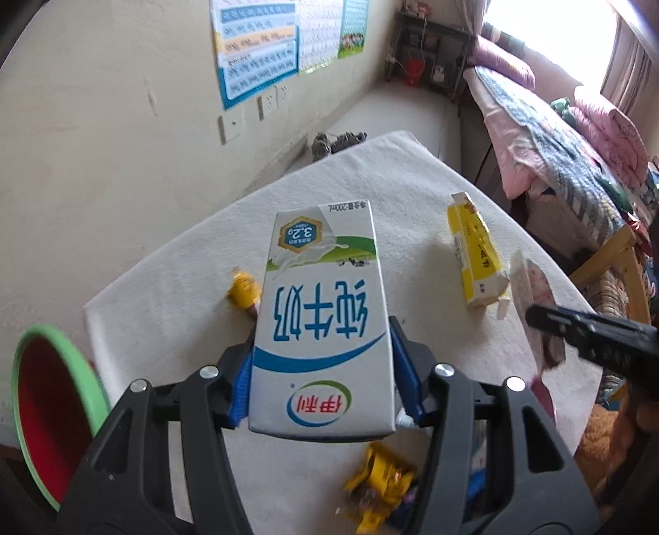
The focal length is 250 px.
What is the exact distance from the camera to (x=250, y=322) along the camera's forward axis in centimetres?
20.8

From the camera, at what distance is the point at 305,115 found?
94.8cm

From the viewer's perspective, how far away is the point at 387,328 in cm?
8.7

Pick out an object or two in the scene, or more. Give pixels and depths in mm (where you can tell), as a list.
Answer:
- milk carton (323, 325): 90 mm
- green-rimmed bin (58, 416)

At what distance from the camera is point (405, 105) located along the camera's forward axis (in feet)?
5.006

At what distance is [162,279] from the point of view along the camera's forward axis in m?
0.221

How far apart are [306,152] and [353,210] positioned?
3.550 feet

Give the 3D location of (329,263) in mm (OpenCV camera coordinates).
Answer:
(1, 1, 105)

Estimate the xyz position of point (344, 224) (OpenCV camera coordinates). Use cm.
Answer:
(0.8, -1.6, 11.6)

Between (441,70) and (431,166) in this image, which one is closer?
(431,166)

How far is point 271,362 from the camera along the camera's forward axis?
0.277 ft

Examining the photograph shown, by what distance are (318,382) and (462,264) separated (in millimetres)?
219

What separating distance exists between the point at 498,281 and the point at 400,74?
7.945ft

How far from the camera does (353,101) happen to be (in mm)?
1379

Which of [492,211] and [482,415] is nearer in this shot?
[482,415]

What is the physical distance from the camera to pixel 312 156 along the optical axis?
3.526 feet

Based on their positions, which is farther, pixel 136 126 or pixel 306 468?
pixel 136 126

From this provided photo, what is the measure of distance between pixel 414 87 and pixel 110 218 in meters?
2.470
